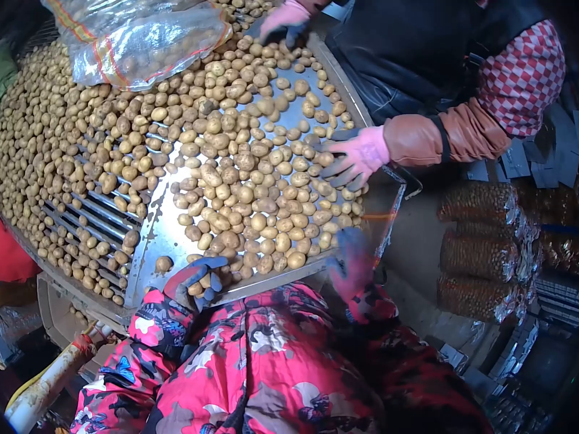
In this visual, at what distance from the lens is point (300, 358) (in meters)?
0.20

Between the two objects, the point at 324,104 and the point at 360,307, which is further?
the point at 324,104

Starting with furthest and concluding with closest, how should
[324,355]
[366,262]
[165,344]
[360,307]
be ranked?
[366,262]
[360,307]
[165,344]
[324,355]

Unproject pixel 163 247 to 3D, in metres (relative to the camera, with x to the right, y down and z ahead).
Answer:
(-0.274, 0.066, 0.430)

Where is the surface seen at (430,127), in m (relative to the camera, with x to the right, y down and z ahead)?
(0.259, -0.162, 0.322)

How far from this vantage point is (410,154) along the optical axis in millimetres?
358

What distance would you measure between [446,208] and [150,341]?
1721 mm

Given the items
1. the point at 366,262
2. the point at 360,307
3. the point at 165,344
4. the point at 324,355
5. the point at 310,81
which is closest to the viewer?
the point at 324,355

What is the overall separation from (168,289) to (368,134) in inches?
18.70

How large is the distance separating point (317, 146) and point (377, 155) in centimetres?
13.0

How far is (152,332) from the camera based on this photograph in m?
0.26

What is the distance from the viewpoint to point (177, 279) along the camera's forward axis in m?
0.33

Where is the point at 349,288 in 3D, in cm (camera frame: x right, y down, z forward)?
(11.5, 13.5, 39.6)

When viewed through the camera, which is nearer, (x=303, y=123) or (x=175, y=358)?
(x=175, y=358)

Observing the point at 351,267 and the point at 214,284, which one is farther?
the point at 351,267

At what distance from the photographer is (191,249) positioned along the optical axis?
0.45 meters

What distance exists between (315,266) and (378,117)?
372mm

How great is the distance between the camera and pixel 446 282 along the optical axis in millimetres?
1359

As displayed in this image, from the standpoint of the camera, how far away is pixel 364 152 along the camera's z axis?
0.42 metres

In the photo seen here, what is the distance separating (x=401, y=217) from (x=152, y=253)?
4.096ft

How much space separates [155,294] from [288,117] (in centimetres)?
45.5

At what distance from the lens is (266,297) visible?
490 mm

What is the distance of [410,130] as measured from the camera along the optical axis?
0.34 metres
